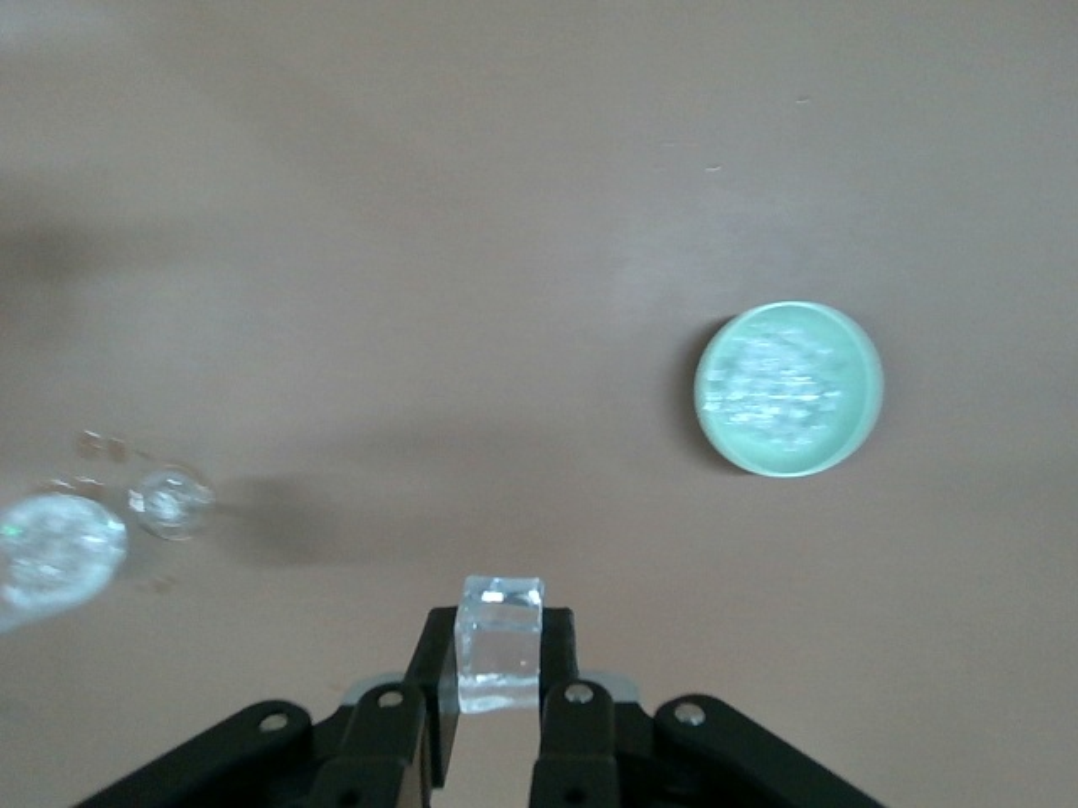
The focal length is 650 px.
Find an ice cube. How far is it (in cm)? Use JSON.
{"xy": [501, 643], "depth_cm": 14.1}
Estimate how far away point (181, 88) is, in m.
0.533
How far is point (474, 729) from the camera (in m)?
0.589
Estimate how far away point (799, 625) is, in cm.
56.8
